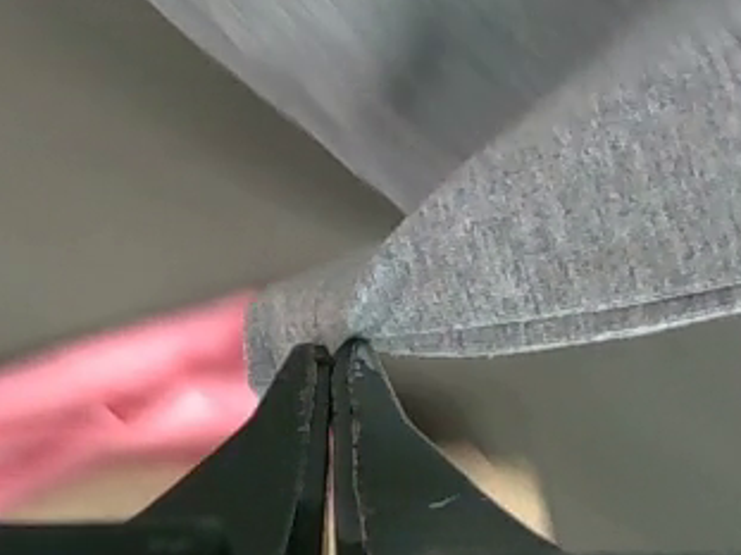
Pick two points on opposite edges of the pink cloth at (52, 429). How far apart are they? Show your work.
True size ≈ 3.7 cm
Opposite edges: (32, 359), (66, 478)
Apparent size = √((66 − 32)² + (478 − 359)²) = 124 px
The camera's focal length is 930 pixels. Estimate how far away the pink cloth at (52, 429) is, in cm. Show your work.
Distance = focal length × true size ÷ apparent size = 930 × 3.7 ÷ 124 = 27.8 cm
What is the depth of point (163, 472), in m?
0.261
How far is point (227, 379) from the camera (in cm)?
25.2
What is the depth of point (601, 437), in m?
0.271
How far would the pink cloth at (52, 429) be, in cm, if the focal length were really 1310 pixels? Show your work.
Distance = focal length × true size ÷ apparent size = 1310 × 3.7 ÷ 124 = 39.1 cm
